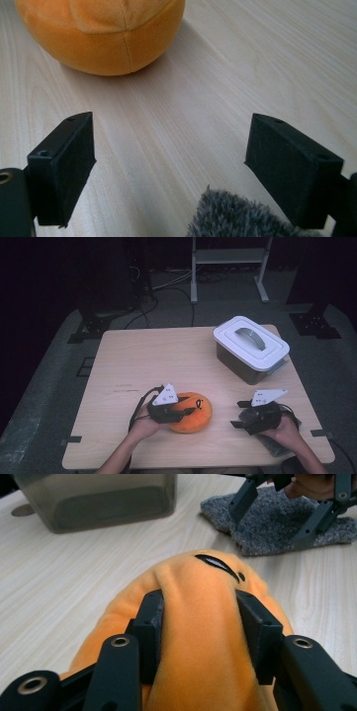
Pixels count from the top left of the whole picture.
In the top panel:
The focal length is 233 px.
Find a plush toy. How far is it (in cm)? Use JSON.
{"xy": [104, 22], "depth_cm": 13.4}
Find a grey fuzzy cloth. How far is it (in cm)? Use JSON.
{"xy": [235, 216], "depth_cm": 11.0}
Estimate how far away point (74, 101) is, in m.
0.19
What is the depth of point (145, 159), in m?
0.15
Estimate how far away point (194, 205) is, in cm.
13.7
